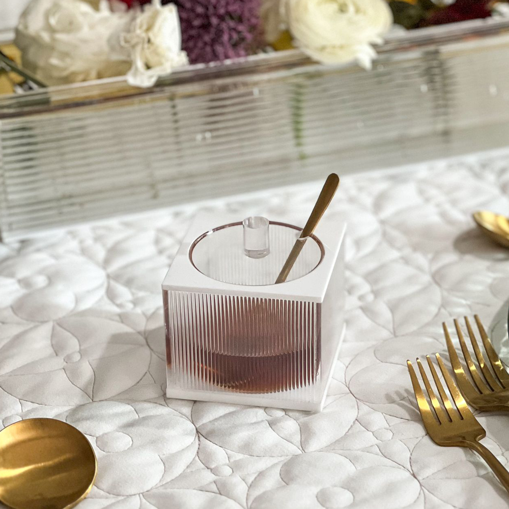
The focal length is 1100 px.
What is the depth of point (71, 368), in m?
0.57
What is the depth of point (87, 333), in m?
0.60
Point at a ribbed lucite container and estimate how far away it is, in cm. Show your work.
Location: (254, 316)
Edge pixels: (173, 397), (344, 224)
Size in the image = sqrt((344 - 173)**2 + (397 - 224)**2) = 243 px
Actual size ~ 11.8 cm
Depth = focal length * actual size / size in the image = 1100 * 11.8 / 243 = 53.4 cm
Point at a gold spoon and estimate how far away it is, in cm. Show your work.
Location: (311, 224)
Edge pixels: (276, 284), (336, 175)
Size in the image = sqrt((336 - 276)**2 + (284 - 175)**2) = 124 px
Actual size ~ 6.1 cm
Depth = focal length * actual size / size in the image = 1100 * 6.1 / 124 = 54.1 cm
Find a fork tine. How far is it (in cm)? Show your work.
Location: (459, 368)
Edge pixels: (442, 323), (471, 399)
Size in the image = sqrt((471 - 442)**2 + (399 - 323)**2) = 81 px
Actual size ~ 4.0 cm
Depth = focal length * actual size / size in the image = 1100 * 4.0 / 81 = 54.3 cm
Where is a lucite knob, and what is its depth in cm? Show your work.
Location: (256, 236)
Edge pixels: (255, 216), (257, 257)
Size in the image = sqrt((257 - 255)**2 + (257 - 216)**2) = 41 px
Actual size ~ 2.0 cm
Depth = focal length * actual size / size in the image = 1100 * 2.0 / 41 = 53.7 cm
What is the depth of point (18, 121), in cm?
68.7
